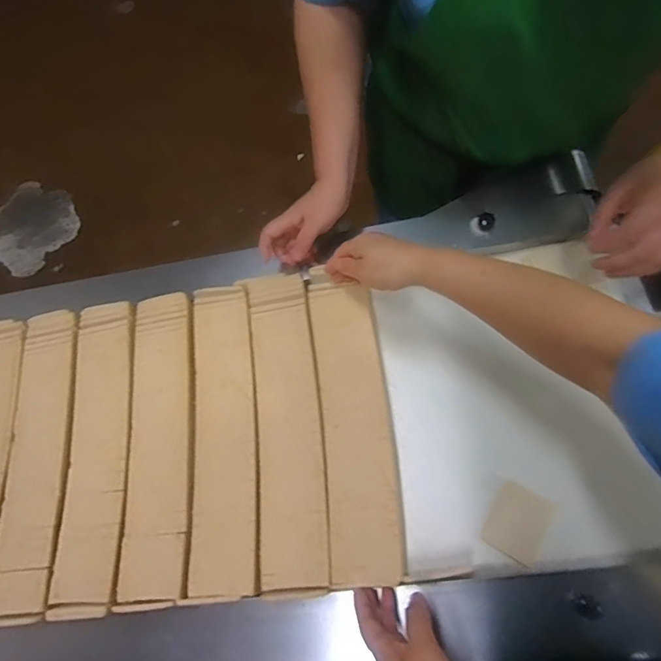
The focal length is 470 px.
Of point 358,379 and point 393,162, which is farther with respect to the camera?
point 393,162

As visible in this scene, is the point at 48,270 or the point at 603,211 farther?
the point at 48,270

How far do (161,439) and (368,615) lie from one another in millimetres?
311

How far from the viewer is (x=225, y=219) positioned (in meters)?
2.045

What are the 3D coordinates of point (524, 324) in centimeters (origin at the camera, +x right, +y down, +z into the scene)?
(16.9, -0.5, 40.7)

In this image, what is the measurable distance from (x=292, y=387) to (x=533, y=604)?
1.156 ft

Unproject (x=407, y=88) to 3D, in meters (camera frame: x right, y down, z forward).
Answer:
(0.103, -0.326, 0.630)

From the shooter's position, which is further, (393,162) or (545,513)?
(393,162)

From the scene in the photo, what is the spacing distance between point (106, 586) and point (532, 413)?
1.755ft

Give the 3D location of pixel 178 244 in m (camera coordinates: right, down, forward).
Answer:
(-0.670, -0.379, 2.062)

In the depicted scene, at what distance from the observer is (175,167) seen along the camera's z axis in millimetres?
1946

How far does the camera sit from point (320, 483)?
1.736 feet

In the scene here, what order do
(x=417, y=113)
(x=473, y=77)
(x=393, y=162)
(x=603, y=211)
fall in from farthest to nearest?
1. (x=393, y=162)
2. (x=417, y=113)
3. (x=473, y=77)
4. (x=603, y=211)

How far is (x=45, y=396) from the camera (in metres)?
0.633

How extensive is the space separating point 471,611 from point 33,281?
77.67 inches

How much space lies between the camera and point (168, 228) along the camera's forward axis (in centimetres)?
203.1

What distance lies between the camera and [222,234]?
2.066 meters

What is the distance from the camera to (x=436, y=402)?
59.2cm

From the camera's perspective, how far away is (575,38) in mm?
464

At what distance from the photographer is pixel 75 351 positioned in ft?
2.146

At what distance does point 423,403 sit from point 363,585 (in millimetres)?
219

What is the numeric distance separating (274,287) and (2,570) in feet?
1.545

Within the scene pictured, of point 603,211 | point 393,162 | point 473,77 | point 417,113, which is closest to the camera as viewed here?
point 603,211
